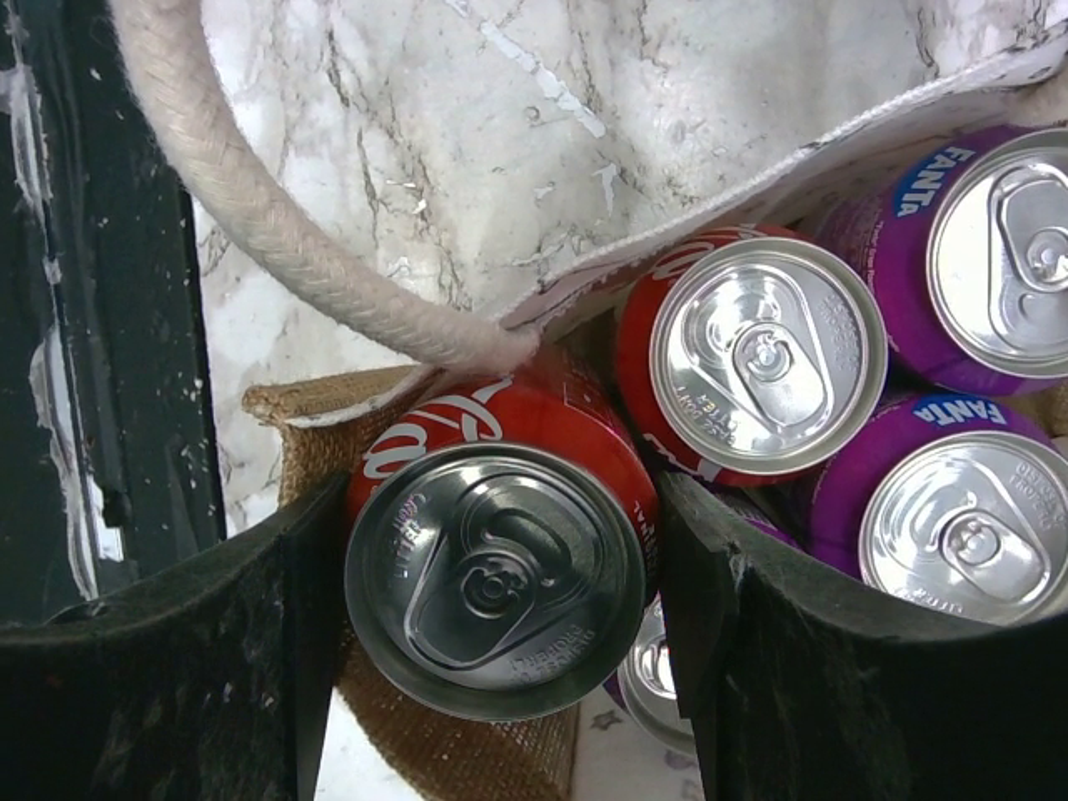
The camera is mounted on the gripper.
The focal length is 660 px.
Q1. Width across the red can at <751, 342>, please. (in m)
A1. 0.059

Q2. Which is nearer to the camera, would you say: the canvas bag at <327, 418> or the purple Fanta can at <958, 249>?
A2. canvas bag

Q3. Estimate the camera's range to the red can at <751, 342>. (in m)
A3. 0.149

